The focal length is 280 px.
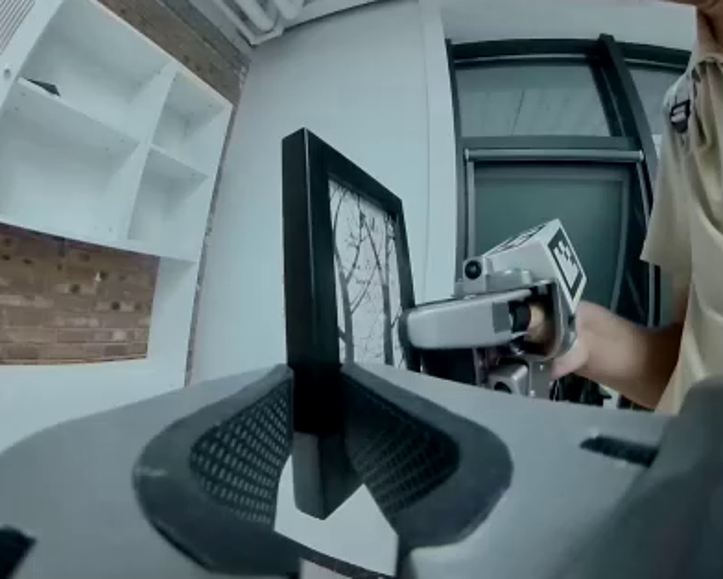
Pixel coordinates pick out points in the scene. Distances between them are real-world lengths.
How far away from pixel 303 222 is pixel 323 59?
1.624 meters

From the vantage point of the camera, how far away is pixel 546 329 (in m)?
0.215

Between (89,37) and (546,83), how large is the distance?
1.992 meters

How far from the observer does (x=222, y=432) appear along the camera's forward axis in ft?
0.229

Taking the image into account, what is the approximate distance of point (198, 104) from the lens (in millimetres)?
851

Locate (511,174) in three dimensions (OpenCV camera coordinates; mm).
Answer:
(689, -482, 1129)

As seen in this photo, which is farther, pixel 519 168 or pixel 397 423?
pixel 519 168

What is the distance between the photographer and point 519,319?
20.3cm

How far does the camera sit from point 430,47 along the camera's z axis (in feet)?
3.258

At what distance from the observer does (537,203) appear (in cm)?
109.6

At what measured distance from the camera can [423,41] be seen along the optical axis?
1.022m

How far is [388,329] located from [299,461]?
0.078 m

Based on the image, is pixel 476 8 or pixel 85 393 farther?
pixel 476 8

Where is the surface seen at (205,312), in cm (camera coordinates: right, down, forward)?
(-77.2, 14.1, 127.5)

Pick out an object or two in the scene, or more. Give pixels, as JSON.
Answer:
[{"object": "shelf", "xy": [30, 166]}]

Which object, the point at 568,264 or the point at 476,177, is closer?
the point at 568,264

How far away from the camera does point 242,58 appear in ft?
4.199

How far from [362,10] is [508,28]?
0.838 metres
